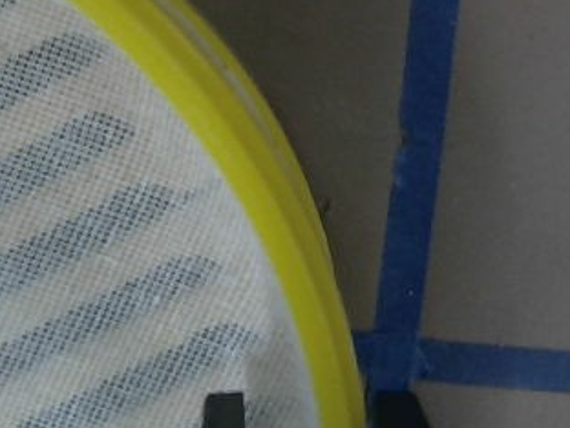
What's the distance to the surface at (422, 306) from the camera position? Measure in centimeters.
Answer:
19
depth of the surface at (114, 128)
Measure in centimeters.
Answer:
16
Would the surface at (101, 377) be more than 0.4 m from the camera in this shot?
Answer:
no
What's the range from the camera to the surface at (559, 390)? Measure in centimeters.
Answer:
20
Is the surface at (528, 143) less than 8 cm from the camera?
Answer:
no
